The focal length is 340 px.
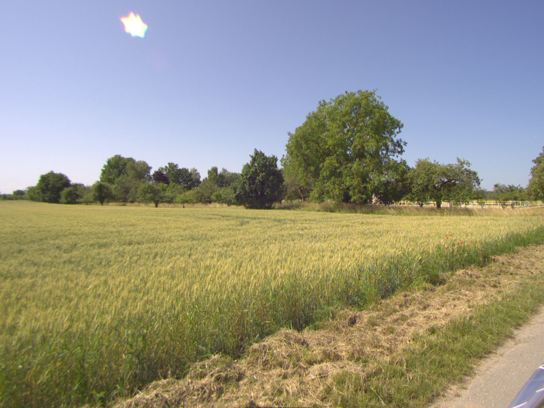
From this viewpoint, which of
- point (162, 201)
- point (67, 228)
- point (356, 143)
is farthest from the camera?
point (162, 201)

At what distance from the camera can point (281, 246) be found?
26.5ft

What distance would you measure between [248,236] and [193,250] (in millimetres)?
2938

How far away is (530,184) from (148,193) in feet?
196

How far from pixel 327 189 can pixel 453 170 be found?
14107mm

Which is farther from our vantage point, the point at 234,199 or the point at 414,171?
the point at 234,199

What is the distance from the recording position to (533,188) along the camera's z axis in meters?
29.3

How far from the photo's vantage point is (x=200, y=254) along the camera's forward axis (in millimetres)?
7738

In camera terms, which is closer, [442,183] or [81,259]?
[81,259]

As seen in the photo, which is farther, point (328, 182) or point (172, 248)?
point (328, 182)

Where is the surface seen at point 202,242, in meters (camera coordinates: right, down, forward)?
(-2.07, 1.11, 10.12)

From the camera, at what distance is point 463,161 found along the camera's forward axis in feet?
111

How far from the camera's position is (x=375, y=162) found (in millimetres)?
38654

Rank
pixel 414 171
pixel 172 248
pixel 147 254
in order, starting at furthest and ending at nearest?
pixel 414 171 → pixel 172 248 → pixel 147 254

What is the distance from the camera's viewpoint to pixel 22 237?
12485 millimetres

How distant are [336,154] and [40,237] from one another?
109ft

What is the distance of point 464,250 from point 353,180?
2977 centimetres

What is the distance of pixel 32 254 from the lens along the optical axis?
8.12 meters

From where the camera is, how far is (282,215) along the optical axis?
25593 millimetres

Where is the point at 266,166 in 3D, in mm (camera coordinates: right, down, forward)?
(-707, -4607, 43388)

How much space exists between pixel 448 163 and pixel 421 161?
8.47ft

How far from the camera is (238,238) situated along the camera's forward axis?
34.3 ft

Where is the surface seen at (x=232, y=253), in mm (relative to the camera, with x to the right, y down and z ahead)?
(-887, 1082, 7651)
